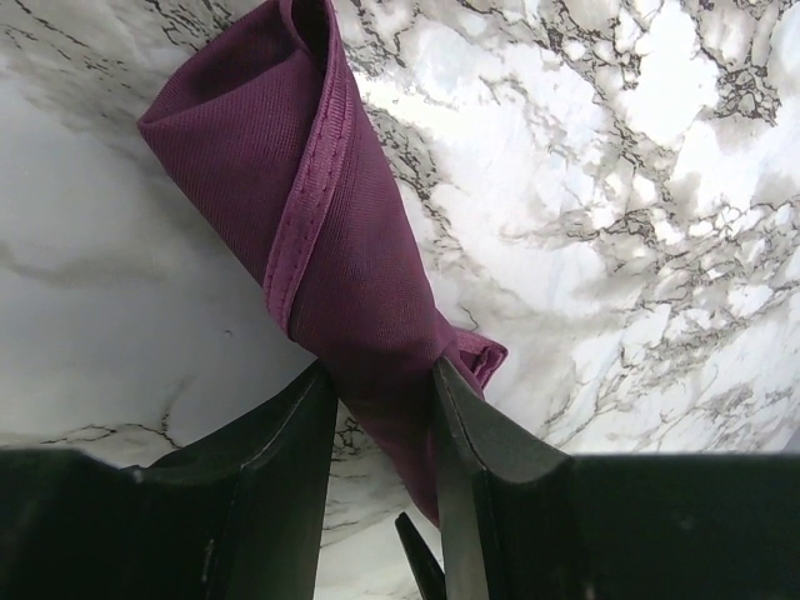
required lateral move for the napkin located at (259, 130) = left
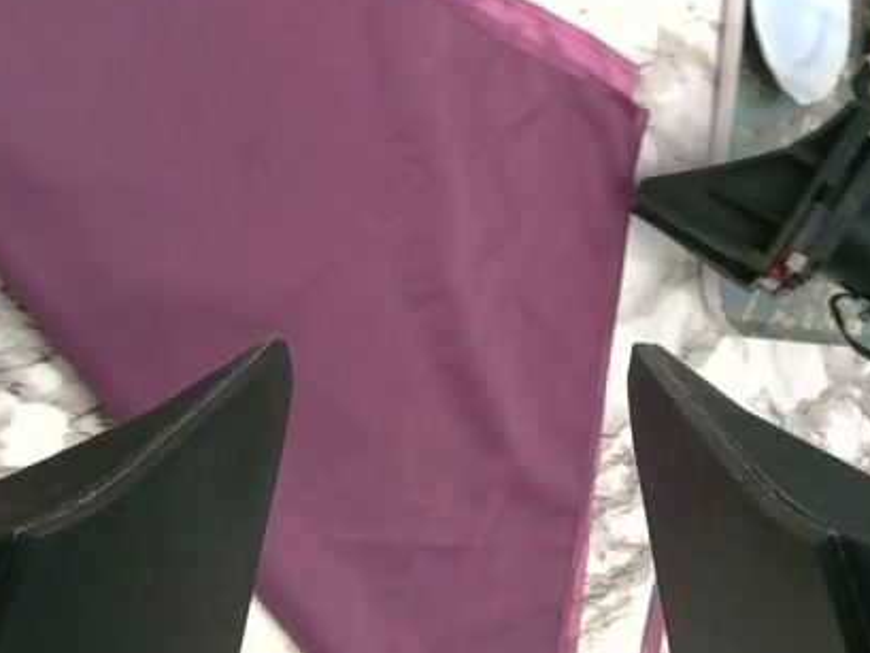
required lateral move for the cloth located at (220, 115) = left
